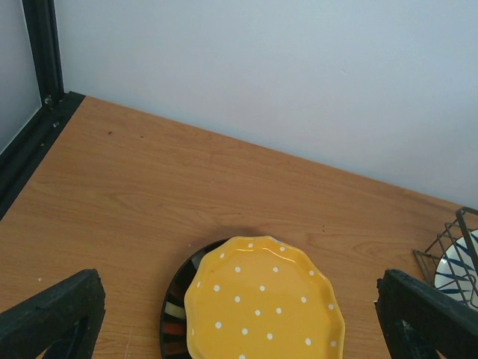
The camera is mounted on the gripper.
Prompt: Is the wavy-rimmed orange plate at [259, 302] within a radius of 20 centimeters around the gripper fingertips?
A: Yes
B: No
Response: B

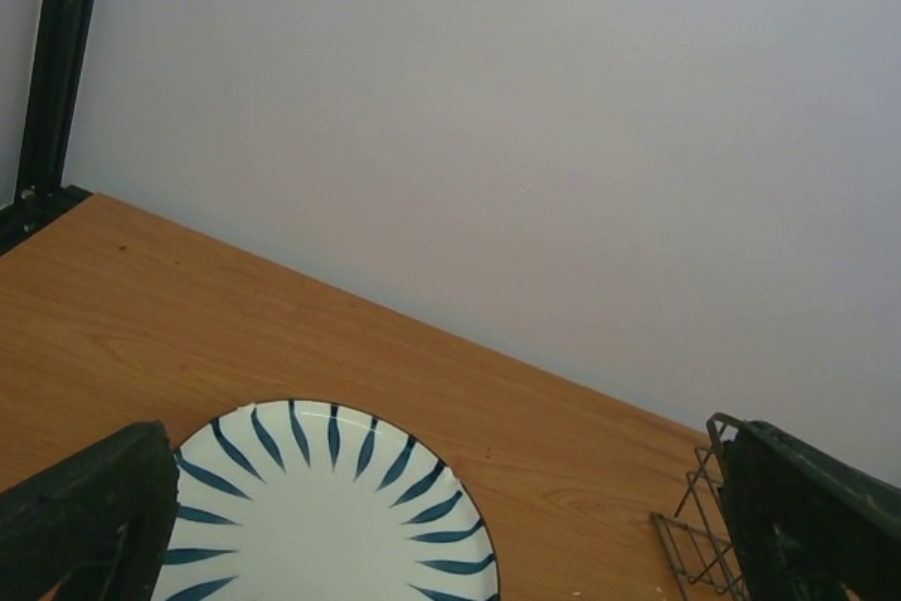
Prompt: Is the striped plate at [313, 503] within a radius of 70 centimeters around the gripper fingertips?
A: Yes
B: No
Response: A

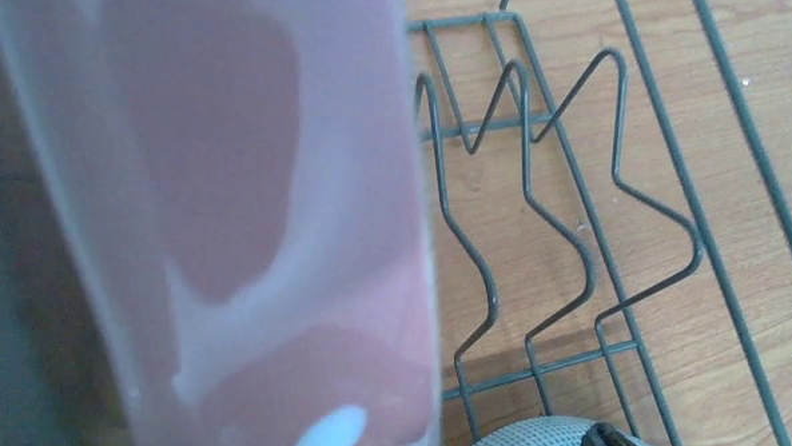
Prompt: Is the rack at [524, 82] within a radius of 51 centimeters around the gripper fingertips?
A: Yes
B: No
Response: A

